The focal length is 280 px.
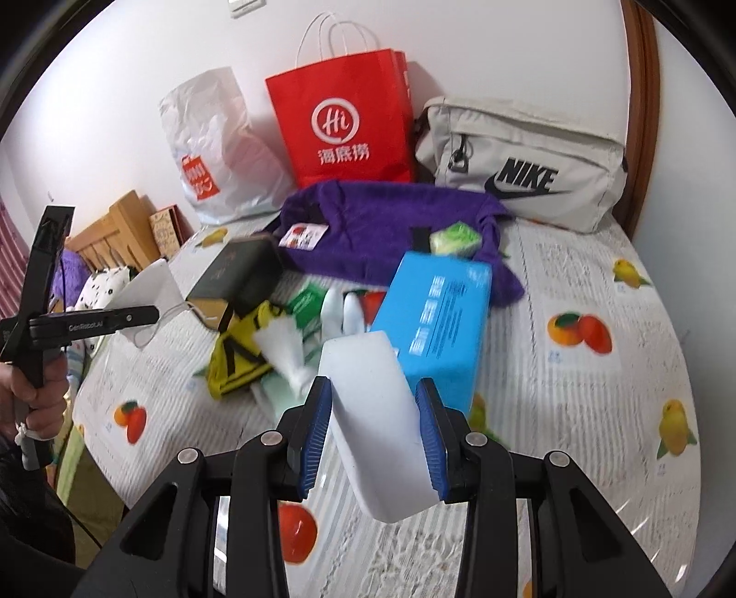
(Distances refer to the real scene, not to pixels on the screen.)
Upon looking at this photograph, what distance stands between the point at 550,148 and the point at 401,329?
14.20 inches

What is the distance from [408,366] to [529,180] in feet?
1.127

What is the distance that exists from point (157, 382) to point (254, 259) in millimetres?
208

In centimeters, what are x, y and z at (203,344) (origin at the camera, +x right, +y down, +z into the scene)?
(-21.7, 4.0, 31.3)

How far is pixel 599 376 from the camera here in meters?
0.204

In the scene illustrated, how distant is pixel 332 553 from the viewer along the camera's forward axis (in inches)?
5.92

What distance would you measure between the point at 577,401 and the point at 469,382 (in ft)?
0.408

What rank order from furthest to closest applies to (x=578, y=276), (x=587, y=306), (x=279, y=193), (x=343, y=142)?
(x=279, y=193), (x=343, y=142), (x=578, y=276), (x=587, y=306)

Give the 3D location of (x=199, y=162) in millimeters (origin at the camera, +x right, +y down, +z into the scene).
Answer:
(-320, -277, 394)

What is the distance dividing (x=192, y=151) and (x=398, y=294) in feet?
1.557

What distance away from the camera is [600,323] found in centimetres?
24.2

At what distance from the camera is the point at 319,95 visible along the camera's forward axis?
0.361m

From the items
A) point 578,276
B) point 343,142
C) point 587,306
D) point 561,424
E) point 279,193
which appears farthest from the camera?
point 279,193

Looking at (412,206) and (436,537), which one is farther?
(412,206)

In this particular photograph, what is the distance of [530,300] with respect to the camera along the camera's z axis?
0.920ft

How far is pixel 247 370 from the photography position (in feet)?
0.823

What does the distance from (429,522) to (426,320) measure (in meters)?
0.153

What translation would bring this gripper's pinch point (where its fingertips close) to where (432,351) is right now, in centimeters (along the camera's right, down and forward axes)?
(4.0, -1.0, 6.3)

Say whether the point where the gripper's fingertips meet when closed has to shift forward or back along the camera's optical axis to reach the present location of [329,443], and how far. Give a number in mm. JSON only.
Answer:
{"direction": "forward", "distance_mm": 84}

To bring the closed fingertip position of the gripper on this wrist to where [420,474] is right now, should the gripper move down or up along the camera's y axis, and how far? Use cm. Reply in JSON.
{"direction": "down", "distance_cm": 2.3}

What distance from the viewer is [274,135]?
20.52 inches

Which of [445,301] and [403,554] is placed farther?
[445,301]

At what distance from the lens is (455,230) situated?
1.106 ft

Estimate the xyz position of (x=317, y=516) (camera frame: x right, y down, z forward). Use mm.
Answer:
(-43, 155, 172)

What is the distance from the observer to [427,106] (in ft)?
1.183

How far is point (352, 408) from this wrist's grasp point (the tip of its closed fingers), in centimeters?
2.6
